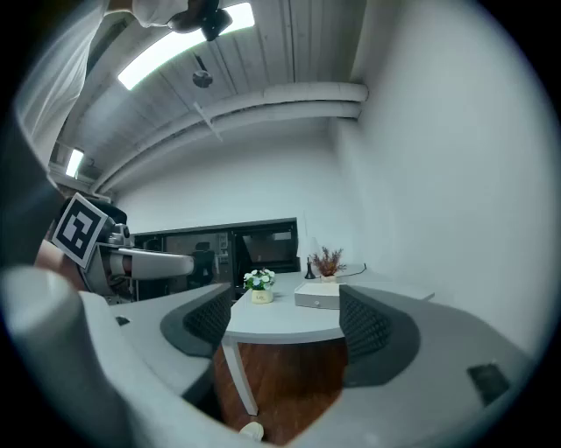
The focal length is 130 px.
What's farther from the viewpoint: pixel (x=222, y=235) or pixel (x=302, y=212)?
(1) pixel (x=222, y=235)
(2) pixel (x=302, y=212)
1
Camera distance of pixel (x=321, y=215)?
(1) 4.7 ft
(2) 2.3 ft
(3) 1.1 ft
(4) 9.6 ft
1
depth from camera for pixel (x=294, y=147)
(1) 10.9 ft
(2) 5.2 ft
2
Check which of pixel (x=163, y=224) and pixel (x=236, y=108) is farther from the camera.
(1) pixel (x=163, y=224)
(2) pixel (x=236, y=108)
1
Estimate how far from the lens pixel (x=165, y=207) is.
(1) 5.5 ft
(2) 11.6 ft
1
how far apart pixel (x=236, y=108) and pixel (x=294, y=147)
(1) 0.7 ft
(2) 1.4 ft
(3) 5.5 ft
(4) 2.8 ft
4
